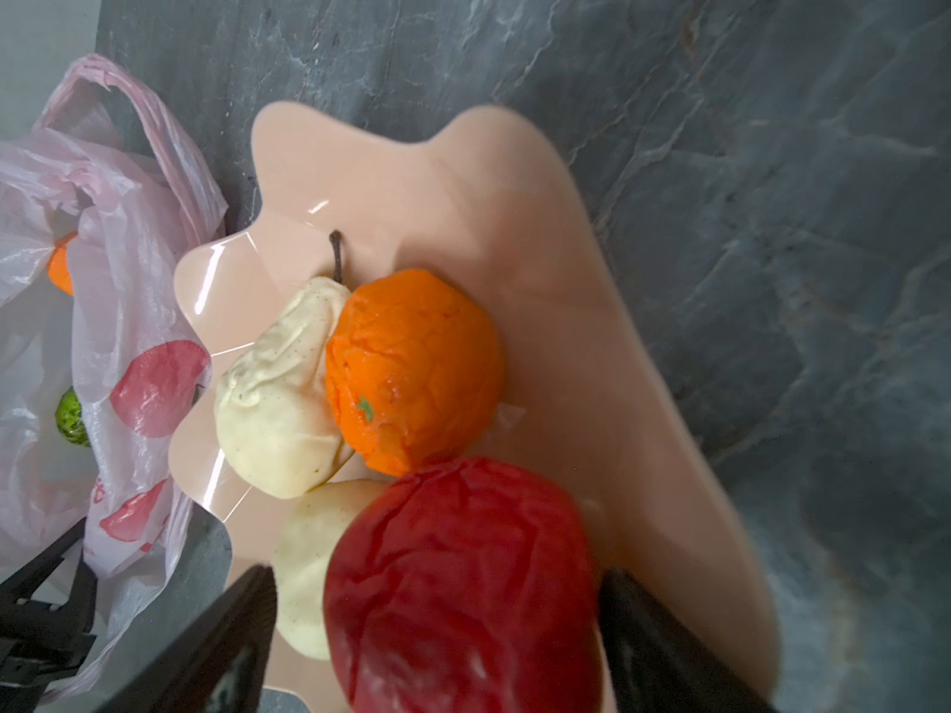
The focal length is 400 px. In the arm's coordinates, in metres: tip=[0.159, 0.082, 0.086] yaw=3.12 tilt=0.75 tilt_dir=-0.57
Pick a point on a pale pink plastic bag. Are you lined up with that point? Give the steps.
Pale pink plastic bag: pixel (9, 343)
Where the gripper would land if lowered straight down: (433, 585)
Error right in the image ≈ -0.440 m
Error up in the image ≈ 0.041 m
Image right, in the arm's axes = (cos(yaw), sin(yaw)) = (cos(3.12), sin(3.12)) = (-1.000, 0.022)
Image up, in the arm's axes = (-sin(yaw), cos(yaw)) = (-0.022, -1.000)
Move = error right * image right + error up * image up = -0.440 * (-1.000, 0.022) + 0.041 * (-0.022, -1.000) = (0.439, -0.051) m
Target = tip + move = (0.159, 0.082) + (0.439, -0.051) = (0.598, 0.031) m
Distance to move = sqrt(0.439^2 + (-0.051)^2) = 0.442 m
Lined up (within 0.02 m)? 0.442 >= 0.02, so no
